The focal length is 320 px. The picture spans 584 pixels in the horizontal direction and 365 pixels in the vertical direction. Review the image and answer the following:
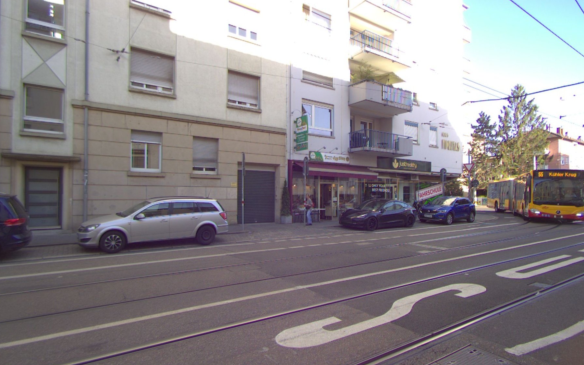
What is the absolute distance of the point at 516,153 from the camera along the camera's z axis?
180 ft

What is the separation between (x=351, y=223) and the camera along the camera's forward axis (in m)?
15.0

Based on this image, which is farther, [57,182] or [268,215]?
[268,215]

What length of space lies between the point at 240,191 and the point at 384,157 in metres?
11.6

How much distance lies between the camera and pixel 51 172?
11.9m

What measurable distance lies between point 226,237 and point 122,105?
6530 mm

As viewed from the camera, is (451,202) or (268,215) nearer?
(268,215)

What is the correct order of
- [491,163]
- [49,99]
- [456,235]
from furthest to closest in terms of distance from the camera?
[491,163], [49,99], [456,235]

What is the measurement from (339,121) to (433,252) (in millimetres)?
12399

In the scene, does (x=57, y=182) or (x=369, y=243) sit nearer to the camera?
(x=369, y=243)

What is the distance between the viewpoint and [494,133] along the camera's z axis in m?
57.3

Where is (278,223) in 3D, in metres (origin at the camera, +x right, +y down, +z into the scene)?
(-0.64, 1.90, 15.46)

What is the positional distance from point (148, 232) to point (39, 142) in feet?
18.4

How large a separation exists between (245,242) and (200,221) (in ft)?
5.41

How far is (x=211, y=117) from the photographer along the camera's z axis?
14624 mm

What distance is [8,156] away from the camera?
425 inches

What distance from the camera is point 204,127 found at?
14551 mm

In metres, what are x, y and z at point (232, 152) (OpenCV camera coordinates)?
(-2.84, -1.36, 15.32)

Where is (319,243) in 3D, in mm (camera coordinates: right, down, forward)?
(838, 1800, 9743)

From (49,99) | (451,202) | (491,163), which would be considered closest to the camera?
(49,99)

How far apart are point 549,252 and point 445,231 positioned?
15.9 ft

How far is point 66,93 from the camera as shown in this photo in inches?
464

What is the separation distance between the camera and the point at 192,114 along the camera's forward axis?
558 inches
